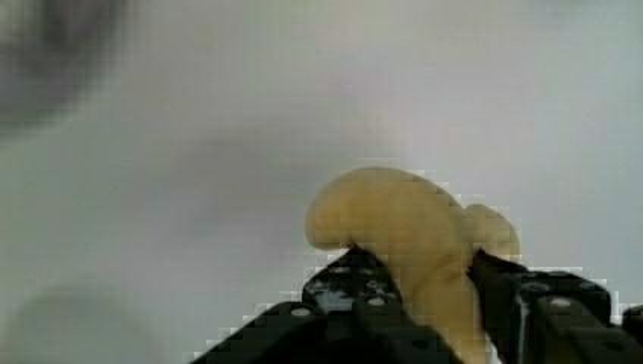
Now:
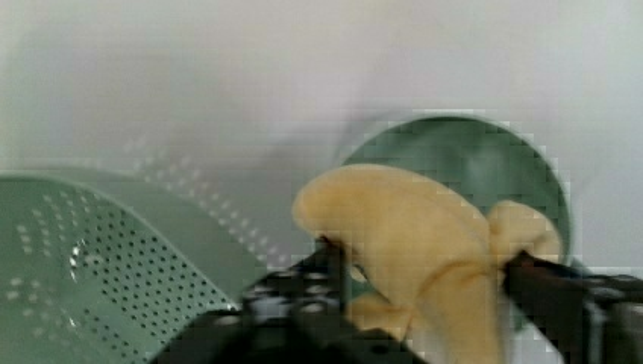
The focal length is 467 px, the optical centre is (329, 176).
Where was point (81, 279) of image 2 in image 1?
out of view
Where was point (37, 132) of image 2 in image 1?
out of view
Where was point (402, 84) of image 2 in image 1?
out of view
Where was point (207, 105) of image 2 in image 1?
out of view
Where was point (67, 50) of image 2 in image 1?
out of view
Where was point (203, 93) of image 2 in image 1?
out of view
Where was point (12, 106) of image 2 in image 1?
out of view
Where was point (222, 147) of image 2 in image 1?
out of view
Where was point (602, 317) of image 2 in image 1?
on the gripper
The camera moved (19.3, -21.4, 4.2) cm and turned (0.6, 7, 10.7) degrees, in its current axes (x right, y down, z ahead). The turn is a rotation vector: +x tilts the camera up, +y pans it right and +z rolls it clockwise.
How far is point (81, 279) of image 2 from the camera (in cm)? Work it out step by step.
In image 1: out of view, so can't triangulate
Estimated depth ≈ 25.8 cm
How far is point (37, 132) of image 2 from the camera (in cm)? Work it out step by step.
In image 1: out of view, so can't triangulate
Estimated depth ≈ 27.7 cm
